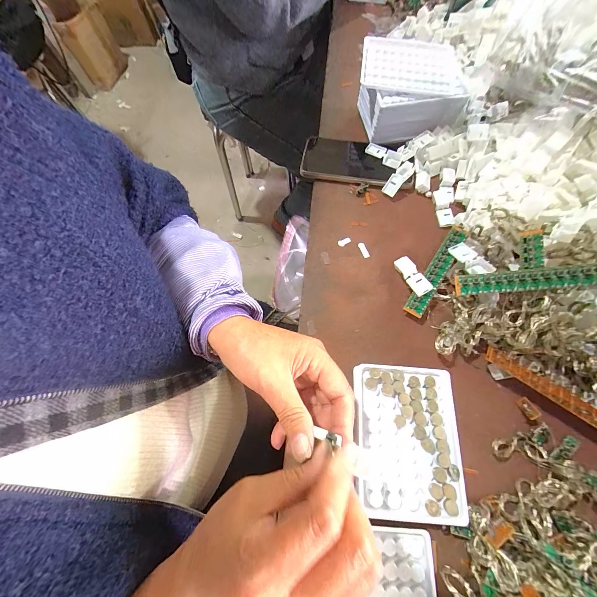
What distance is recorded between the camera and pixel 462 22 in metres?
0.507

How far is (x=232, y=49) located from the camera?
0.597m

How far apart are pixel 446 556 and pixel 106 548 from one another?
274 mm

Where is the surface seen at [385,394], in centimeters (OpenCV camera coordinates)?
(8.9, 9.8, 26.7)

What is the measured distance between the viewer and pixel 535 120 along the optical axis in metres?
0.327

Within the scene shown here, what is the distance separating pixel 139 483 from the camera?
0.218 metres

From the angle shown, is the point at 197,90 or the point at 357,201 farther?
the point at 197,90

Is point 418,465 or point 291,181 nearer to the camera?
point 418,465

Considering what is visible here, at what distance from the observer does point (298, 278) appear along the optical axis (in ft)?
2.997

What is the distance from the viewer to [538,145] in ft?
1.045

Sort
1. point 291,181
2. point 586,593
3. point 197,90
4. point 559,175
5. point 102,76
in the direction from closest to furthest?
point 586,593 → point 559,175 → point 197,90 → point 291,181 → point 102,76

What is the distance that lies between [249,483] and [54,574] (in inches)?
4.64

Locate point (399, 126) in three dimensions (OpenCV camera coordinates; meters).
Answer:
(0.154, -0.262, 0.400)

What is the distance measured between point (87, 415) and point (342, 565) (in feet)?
0.615

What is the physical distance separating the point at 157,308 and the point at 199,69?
2.481 feet

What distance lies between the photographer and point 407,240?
0.363 metres

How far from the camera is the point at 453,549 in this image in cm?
23.5

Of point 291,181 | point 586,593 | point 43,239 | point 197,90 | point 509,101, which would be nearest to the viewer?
point 43,239

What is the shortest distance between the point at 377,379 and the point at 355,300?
0.328 ft

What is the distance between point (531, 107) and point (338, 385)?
0.432m

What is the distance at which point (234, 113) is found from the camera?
2.358 feet

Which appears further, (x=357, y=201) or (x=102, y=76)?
(x=102, y=76)

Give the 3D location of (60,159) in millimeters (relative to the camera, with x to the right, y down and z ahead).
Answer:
(-149, -87, 163)
